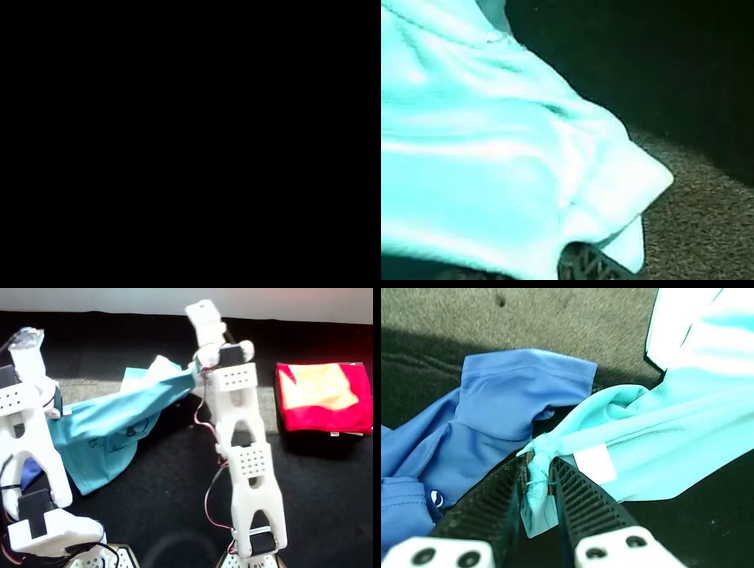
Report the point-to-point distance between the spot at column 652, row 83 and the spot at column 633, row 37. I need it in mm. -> approx. 19 mm
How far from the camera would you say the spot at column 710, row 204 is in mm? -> approx. 220 mm
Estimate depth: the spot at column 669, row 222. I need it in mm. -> approx. 220 mm
